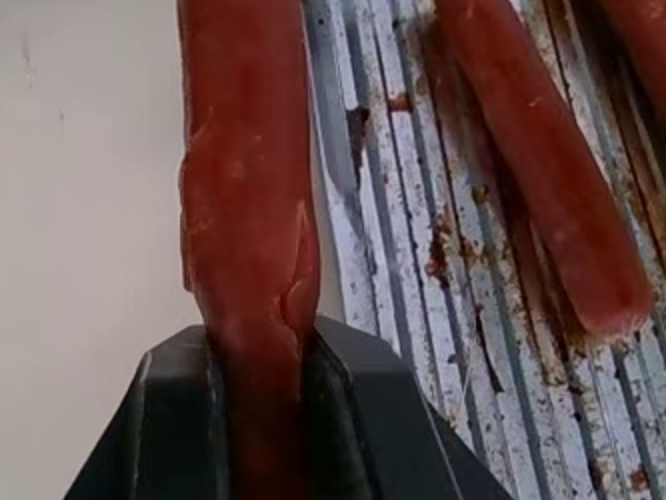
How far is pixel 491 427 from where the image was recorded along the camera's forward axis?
6.88 inches

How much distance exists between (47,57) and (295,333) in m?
0.13

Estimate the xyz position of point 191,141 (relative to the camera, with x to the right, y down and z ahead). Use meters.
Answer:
(-0.017, -0.013, 0.092)

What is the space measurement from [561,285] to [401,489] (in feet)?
0.44

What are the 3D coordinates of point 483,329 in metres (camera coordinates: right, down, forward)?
(0.033, 0.018, 0.183)

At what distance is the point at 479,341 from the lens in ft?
0.60

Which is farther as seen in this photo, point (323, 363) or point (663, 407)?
point (663, 407)

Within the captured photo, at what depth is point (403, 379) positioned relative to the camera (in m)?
0.08

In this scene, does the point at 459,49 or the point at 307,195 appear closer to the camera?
the point at 307,195

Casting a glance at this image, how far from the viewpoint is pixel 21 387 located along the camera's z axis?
153 millimetres

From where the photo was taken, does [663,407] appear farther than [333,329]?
Yes

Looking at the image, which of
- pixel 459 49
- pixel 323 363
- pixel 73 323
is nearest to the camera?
pixel 323 363

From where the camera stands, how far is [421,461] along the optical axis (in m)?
0.07

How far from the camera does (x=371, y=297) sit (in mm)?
178

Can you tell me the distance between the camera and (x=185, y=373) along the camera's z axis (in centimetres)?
7.6

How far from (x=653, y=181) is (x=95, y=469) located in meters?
0.18

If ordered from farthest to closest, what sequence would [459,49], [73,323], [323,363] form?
[459,49] → [73,323] → [323,363]

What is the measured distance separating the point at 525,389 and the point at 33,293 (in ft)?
0.36

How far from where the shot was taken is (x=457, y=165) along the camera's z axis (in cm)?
19.8

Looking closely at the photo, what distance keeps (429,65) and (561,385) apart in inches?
3.37

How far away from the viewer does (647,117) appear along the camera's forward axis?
0.711 ft

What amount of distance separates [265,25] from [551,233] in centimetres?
10.7

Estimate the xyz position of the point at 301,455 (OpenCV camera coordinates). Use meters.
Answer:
(-0.004, 0.023, 0.088)
